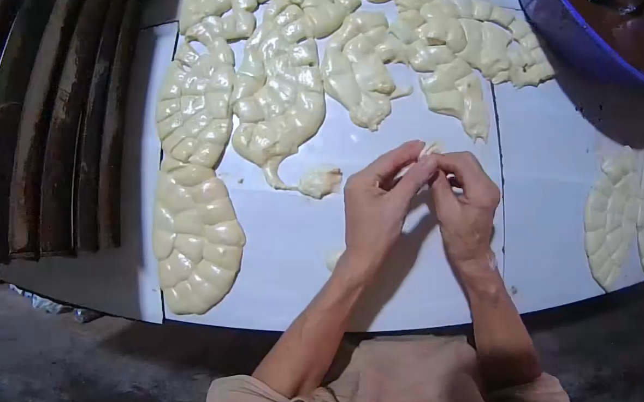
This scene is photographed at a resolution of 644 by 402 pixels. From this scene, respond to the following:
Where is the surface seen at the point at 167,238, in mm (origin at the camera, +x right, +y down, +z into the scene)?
(-222, 57, 444)

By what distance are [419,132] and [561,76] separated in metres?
0.268

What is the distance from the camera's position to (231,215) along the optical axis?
443mm

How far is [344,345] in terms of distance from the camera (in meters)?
0.467

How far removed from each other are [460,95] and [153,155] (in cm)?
45.9

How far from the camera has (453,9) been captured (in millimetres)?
431

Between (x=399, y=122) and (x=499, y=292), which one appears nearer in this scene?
(x=499, y=292)

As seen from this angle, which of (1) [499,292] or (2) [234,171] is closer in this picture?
(1) [499,292]

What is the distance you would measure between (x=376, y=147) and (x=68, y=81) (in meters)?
0.439

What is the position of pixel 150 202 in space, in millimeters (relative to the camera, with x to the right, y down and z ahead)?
(-255, 7, 454)

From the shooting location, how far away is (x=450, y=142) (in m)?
0.443

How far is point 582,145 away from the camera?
0.417 meters

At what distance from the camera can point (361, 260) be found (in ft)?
1.053

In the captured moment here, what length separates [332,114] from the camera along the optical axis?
1.471 feet

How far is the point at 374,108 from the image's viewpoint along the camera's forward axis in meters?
0.436

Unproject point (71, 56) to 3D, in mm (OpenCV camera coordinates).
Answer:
(-344, -184, 328)

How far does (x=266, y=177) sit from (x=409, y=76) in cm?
24.6

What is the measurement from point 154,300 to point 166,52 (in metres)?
0.394

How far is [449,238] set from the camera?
33.3cm

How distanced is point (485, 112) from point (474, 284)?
0.805ft
